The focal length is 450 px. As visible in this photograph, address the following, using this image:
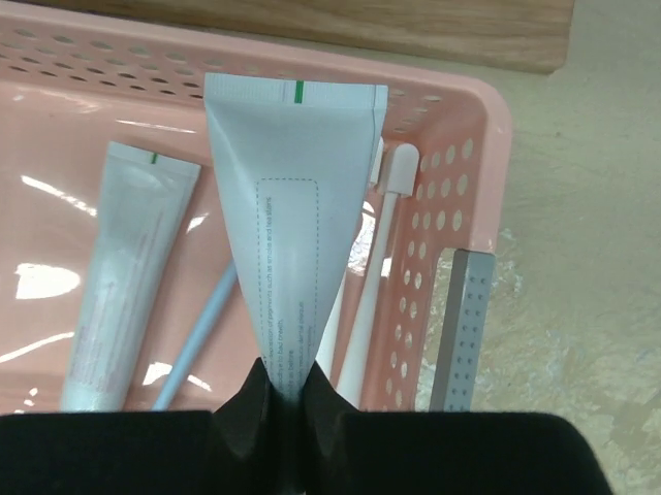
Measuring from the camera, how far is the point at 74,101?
0.761 feet

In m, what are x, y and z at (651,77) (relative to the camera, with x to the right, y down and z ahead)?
(0.183, -0.097, 0.271)

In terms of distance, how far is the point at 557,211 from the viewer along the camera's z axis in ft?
0.879

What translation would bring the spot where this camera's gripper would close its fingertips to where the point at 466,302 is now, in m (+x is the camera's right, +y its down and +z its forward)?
(0.066, -0.017, 0.031)

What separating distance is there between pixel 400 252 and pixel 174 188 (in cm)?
12.6

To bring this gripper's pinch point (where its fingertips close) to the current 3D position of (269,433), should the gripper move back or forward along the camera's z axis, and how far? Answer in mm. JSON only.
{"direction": "back", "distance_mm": 48}

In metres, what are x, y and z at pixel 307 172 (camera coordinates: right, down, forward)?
(-0.006, -0.019, 0.113)

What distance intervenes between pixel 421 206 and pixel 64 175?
0.191 m

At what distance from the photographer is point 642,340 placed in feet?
0.909

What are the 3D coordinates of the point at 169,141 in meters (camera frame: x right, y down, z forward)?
(-0.088, -0.058, 0.239)

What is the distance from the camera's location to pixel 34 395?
0.237m

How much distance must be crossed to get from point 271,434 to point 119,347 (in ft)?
0.489

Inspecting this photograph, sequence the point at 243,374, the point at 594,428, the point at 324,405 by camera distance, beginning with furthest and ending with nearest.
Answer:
the point at 243,374
the point at 324,405
the point at 594,428

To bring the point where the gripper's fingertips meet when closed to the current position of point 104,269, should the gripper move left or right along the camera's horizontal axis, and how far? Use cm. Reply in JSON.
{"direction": "left", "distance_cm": 10.0}

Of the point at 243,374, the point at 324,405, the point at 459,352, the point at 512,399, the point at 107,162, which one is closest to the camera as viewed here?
the point at 324,405

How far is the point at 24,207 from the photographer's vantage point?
0.232 metres

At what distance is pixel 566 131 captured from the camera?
266mm

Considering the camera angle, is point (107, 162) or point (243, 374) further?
point (243, 374)

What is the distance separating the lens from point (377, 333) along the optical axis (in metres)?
0.262

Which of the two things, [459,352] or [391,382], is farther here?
[391,382]

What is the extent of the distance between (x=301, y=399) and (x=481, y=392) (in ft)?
0.627

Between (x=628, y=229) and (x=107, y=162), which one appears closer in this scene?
(x=107, y=162)

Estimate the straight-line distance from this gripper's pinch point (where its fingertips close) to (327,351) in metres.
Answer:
0.106

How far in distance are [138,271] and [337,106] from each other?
5.96 inches

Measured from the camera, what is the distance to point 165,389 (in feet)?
0.775

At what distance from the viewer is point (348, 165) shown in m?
0.115

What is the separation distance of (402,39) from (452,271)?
133mm
